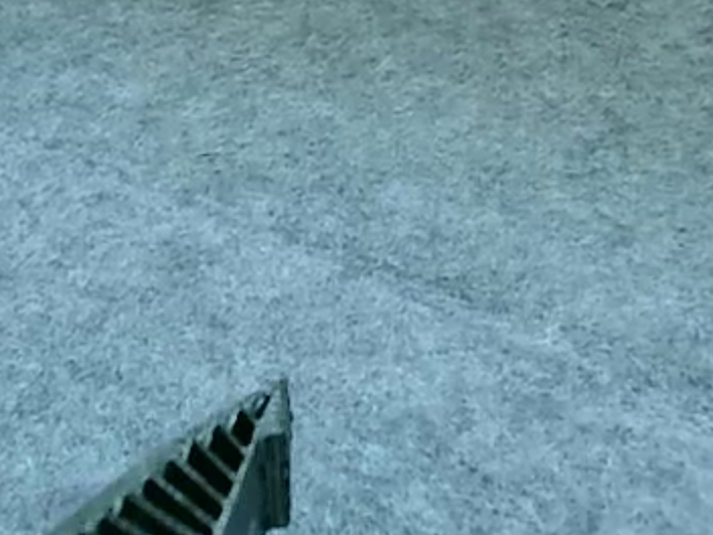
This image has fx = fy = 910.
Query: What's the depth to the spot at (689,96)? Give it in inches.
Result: 11.4 in
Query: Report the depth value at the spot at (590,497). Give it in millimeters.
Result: 209 mm
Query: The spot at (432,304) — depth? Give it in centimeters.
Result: 24.6 cm
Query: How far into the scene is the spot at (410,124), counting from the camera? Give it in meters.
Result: 0.291 m
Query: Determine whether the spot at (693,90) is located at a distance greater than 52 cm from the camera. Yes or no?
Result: No
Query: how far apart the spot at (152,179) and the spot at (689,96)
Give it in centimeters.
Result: 16.9 cm
